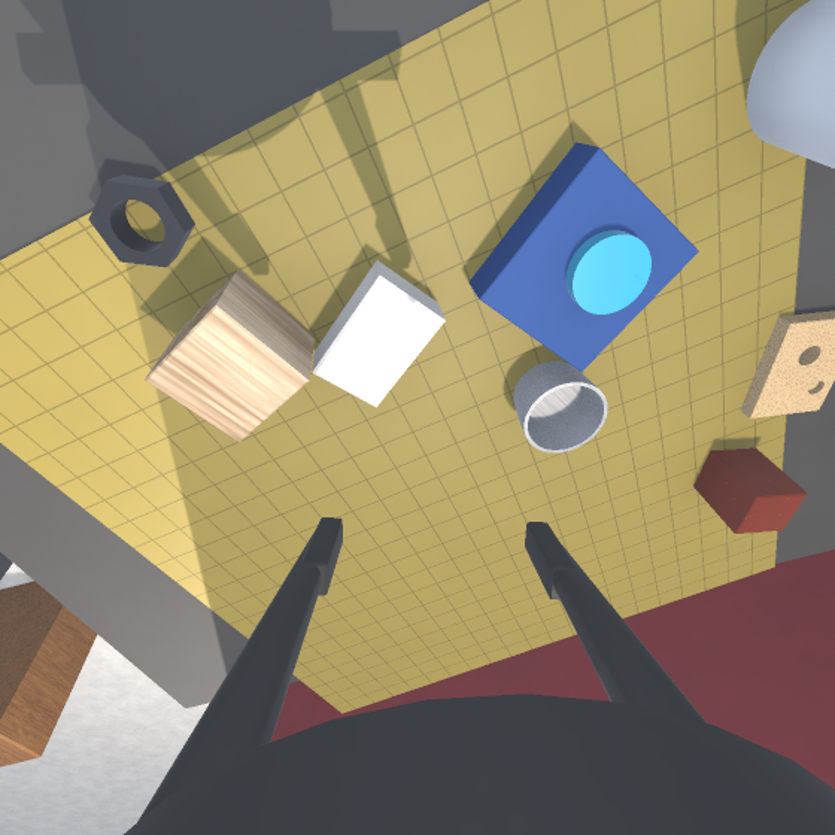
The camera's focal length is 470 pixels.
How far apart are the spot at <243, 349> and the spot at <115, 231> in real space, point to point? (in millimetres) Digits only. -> 73
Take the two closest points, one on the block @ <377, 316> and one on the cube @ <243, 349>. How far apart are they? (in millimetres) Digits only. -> 4
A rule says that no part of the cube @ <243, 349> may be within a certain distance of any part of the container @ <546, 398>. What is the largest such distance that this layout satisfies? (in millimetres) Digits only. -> 119
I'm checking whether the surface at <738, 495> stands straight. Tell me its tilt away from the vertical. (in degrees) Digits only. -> 0
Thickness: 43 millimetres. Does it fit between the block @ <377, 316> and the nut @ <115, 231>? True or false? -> True.
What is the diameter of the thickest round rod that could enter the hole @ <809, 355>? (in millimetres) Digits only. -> 13
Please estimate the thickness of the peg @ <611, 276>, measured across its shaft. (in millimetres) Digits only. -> 37
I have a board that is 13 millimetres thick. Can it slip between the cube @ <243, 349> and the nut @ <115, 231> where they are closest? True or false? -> True.
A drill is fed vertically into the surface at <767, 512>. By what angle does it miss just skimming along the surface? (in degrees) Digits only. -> 90
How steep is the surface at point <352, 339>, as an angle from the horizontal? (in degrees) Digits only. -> 0
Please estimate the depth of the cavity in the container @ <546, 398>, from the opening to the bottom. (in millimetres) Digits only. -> 27
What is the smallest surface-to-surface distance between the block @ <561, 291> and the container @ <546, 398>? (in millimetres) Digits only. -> 3
